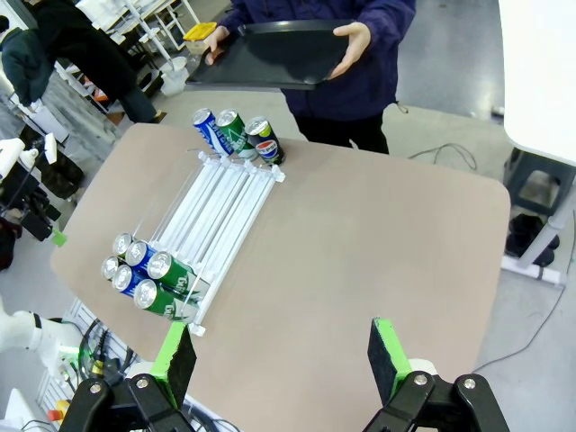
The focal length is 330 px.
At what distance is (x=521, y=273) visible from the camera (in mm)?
1186

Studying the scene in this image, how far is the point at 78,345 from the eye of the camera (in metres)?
0.845

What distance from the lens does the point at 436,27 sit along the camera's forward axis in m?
2.134

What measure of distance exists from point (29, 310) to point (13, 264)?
895 millimetres

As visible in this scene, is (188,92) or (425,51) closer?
(425,51)

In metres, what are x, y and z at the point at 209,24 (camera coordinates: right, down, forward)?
(-0.803, -2.017, 2.839)

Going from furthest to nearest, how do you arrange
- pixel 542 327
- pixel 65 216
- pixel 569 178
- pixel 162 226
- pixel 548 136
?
1. pixel 65 216
2. pixel 542 327
3. pixel 569 178
4. pixel 162 226
5. pixel 548 136

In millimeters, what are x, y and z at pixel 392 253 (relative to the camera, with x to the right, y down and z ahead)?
(183, 52, 555)

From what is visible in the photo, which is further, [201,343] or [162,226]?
[162,226]

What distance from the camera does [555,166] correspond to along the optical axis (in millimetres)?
980

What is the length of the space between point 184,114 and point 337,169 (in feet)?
7.233

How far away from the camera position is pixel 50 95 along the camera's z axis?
1673 millimetres

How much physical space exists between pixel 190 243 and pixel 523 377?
1.361 m

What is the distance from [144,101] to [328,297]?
95.00 inches

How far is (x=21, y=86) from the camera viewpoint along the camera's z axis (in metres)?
1.488

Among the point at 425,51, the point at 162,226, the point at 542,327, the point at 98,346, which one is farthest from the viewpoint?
the point at 425,51

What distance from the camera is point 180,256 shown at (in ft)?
2.282

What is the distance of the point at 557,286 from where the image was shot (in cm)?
110.5

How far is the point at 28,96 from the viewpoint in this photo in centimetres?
158.5

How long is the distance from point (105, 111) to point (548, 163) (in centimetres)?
358.2

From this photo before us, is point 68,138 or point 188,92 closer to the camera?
point 188,92

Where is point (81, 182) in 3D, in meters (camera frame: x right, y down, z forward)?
(-1.932, -0.389, 2.630)

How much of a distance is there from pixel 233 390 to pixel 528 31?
1.262 m
